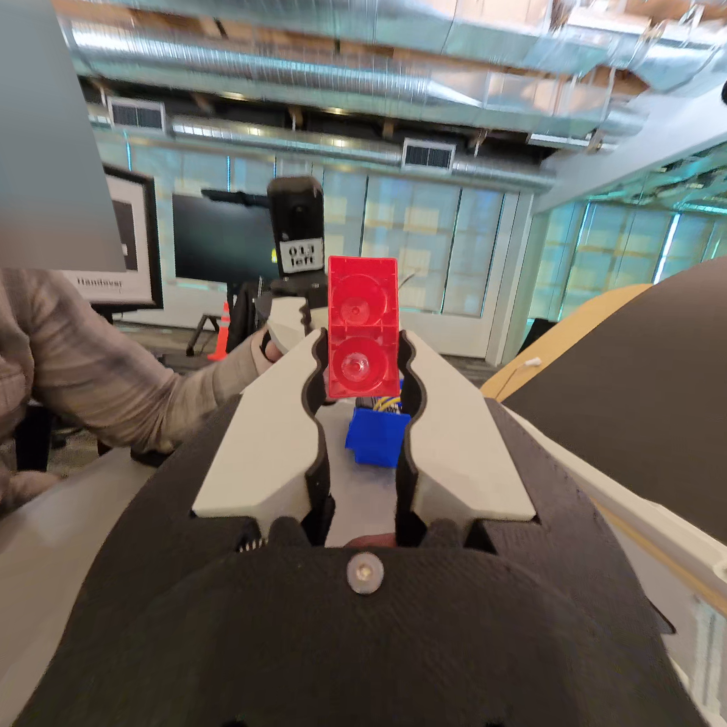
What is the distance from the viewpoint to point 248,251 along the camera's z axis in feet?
12.24

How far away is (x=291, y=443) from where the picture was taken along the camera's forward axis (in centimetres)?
7.8

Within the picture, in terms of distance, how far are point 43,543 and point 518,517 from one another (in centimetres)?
45.7

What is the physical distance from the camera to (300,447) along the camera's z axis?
3.01 inches

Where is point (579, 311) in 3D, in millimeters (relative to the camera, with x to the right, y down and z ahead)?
(268, -65, 379)

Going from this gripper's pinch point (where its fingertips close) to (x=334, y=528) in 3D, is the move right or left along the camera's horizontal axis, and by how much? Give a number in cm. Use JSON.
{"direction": "left", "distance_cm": 3.5}

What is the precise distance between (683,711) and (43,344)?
48.9 centimetres

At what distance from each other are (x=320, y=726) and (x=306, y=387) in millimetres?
71

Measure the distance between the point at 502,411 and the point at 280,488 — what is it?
2.52 inches

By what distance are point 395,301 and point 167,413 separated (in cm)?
41.4

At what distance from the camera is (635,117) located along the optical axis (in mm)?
2907

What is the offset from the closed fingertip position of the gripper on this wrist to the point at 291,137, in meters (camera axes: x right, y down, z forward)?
(-0.959, -2.993, 3.902)

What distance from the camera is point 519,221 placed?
4806 mm

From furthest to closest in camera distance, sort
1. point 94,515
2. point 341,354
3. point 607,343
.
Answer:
point 94,515 → point 607,343 → point 341,354

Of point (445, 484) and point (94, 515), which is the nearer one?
point (445, 484)

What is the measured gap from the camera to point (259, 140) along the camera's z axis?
407.7 centimetres

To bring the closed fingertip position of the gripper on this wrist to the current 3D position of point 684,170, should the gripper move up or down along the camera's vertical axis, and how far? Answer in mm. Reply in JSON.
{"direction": "up", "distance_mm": 2167}

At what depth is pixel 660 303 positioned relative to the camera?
0.995ft

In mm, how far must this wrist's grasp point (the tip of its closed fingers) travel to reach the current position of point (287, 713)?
129

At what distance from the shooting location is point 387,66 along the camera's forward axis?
2685 mm

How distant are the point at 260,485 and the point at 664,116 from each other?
14.575ft

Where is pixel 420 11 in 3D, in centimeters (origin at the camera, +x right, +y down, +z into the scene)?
(38.1, -236.6, 205.3)

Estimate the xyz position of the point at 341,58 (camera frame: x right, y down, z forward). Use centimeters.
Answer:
(-19.1, -266.8, 267.1)

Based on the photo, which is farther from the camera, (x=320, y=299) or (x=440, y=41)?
(x=440, y=41)

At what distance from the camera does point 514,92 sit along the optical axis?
9.239 feet

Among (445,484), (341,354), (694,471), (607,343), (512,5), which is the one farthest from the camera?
(512,5)

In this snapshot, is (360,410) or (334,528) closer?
(334,528)
